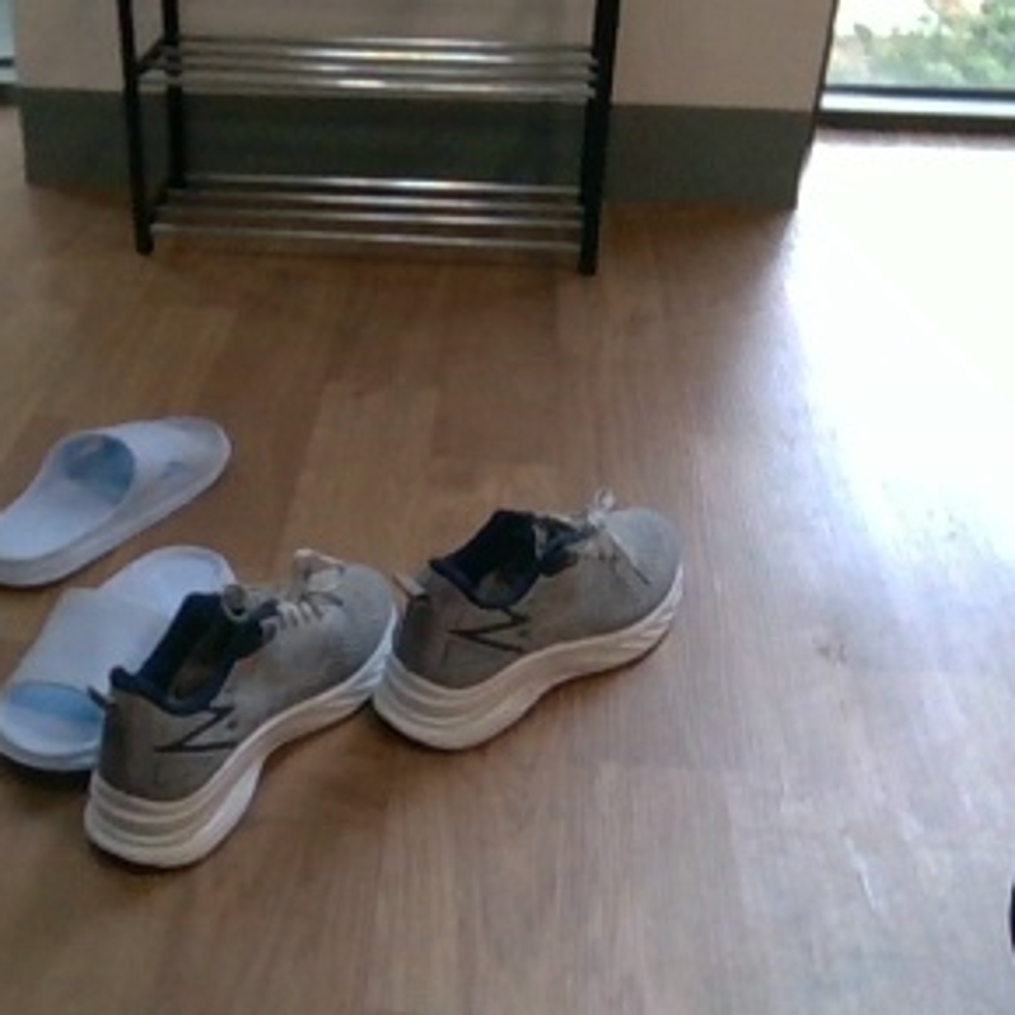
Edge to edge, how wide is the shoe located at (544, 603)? 10.5 centimeters.
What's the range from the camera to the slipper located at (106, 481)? 107.0 centimeters.
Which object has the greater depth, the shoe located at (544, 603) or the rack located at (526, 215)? The rack.
